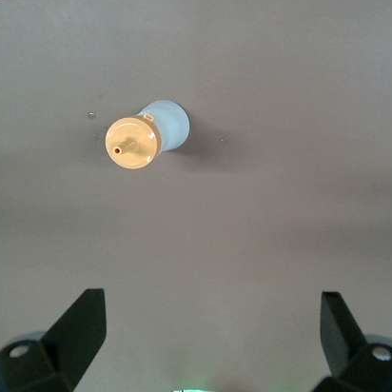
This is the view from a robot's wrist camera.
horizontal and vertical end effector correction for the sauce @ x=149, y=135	7.7 cm left / 6.5 cm up.
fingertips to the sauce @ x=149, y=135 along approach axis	21.3 cm.
